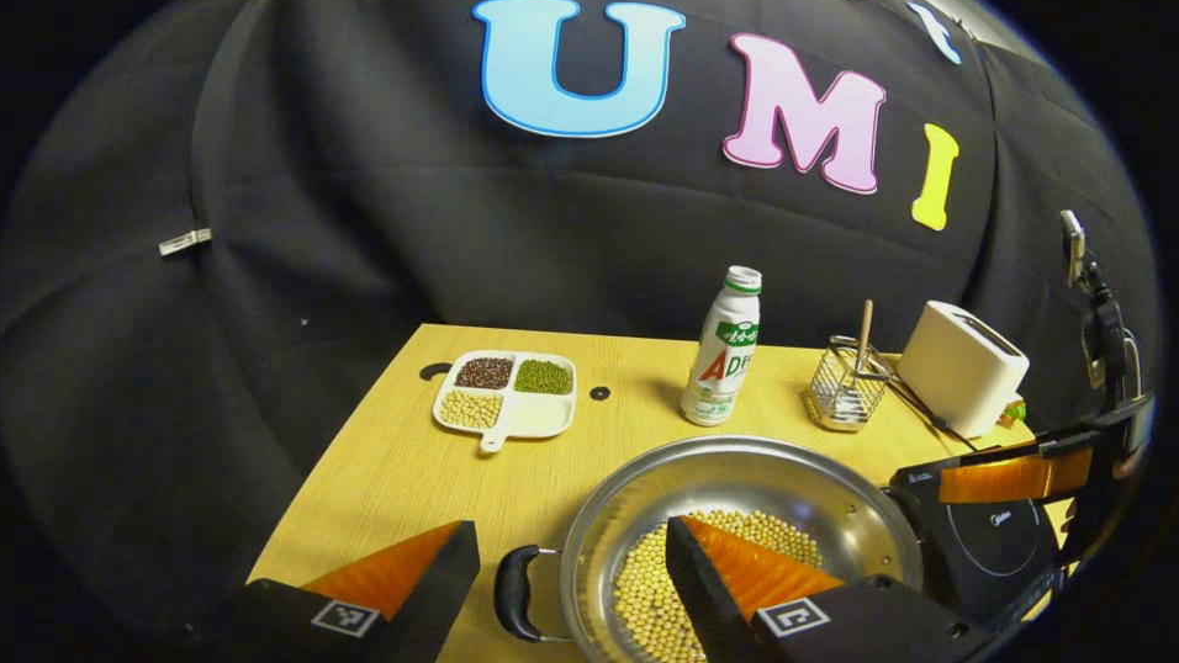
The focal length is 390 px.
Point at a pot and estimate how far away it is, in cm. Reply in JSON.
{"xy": [745, 475], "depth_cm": 31.3}
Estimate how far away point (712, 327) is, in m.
0.40
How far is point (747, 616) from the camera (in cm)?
7.3
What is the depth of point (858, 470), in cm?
35.1
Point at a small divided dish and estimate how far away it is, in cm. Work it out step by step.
Position in the image: (537, 413)
Edge pixels: (434, 401), (575, 401)
Size in the image = 575 - 434 = 141 px
Real size ≈ 16.3 cm
Depth = focal length * real size / size in the image = 390 * 16.3 / 141 = 45.1 cm
